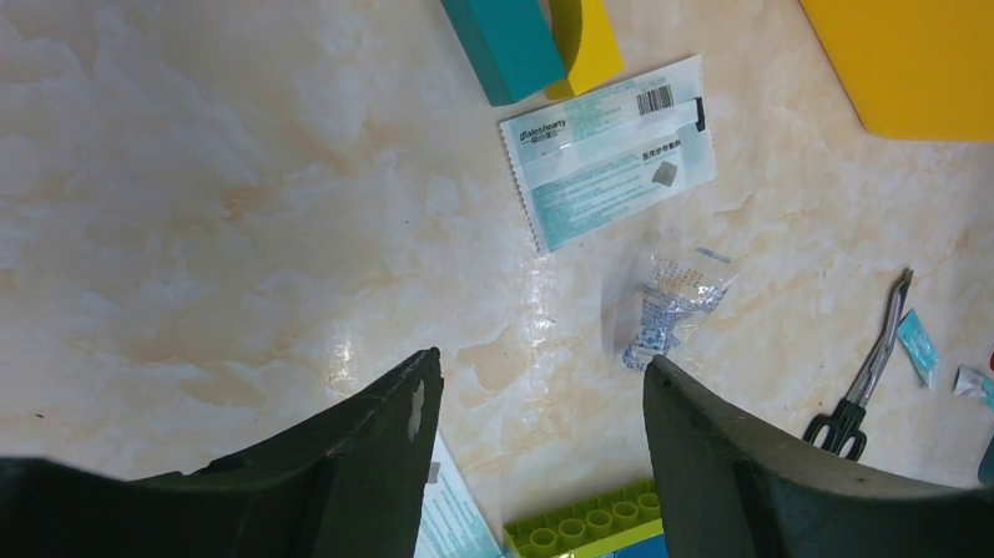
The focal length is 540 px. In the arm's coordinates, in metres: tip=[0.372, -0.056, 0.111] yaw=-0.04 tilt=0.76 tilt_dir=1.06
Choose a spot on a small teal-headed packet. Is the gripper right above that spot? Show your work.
Small teal-headed packet: pixel (916, 341)
Going straight down, the gripper lands at: (450, 301)
Gap right in the image ≈ 0.335 m
Gap up in the image ≈ -0.057 m
Image right, in the arm's axes = (cos(yaw), sin(yaw)) = (cos(-0.04), sin(-0.04)) = (0.999, -0.040)
Image up, in the arm's axes = (-sin(yaw), cos(yaw)) = (0.040, 0.999)
Move = gap right · image right + gap up · image up = 0.335 · (0.999, -0.040) + (-0.057) · (0.040, 0.999) = (0.332, -0.070) m
Goal = tip + move = (0.372, -0.056) + (0.332, -0.070) = (0.704, -0.126) m
Length of the move = √(0.332² + (-0.070)²) = 0.339 m
Lined up (within 0.02 m)? 0.339 ≥ 0.02, so no
